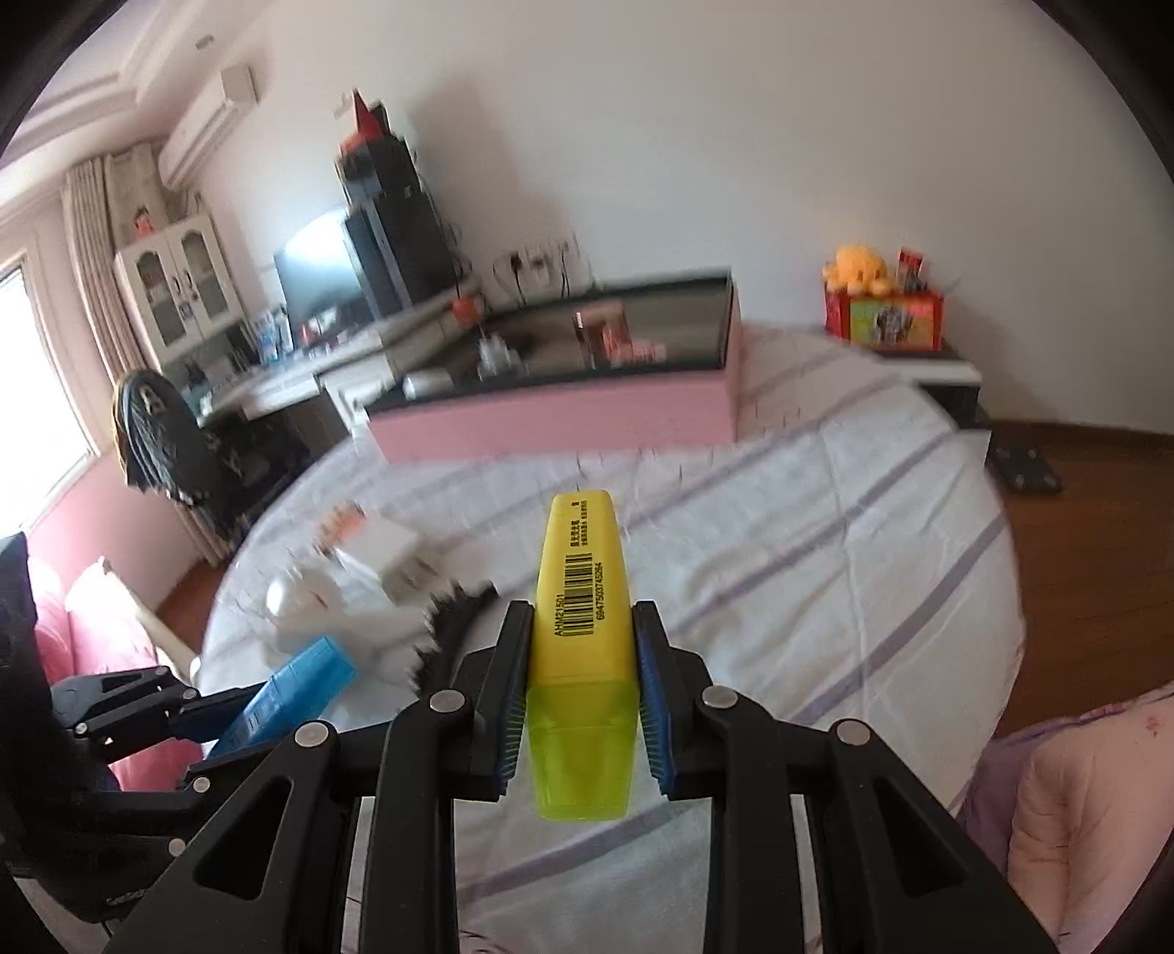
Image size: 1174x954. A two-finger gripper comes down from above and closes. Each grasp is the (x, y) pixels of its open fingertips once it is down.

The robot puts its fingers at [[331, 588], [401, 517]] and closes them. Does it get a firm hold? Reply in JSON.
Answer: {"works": true}

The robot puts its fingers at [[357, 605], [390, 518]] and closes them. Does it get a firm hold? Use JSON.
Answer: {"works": false, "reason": "blocked"}

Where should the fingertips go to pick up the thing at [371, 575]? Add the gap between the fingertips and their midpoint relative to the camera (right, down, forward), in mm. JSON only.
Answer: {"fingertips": [[337, 585], [404, 522]], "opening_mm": 59, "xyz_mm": [-125, 30, 253]}

